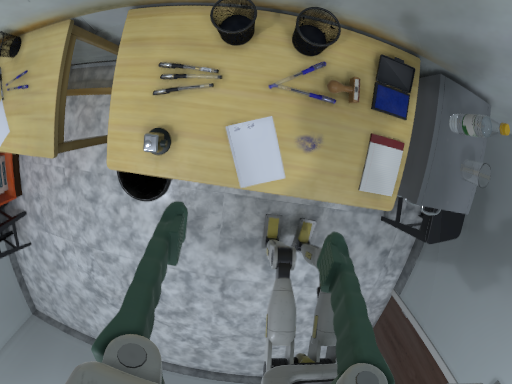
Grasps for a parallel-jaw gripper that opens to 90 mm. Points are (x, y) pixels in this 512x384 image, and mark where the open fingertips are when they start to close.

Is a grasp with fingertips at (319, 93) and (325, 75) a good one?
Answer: No

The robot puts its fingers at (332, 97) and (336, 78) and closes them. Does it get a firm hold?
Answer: Yes

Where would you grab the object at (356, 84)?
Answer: [[341, 97], [342, 80]]

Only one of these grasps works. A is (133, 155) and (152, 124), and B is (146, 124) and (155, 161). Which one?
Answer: B

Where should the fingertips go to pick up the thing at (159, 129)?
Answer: [[145, 158], [164, 126]]

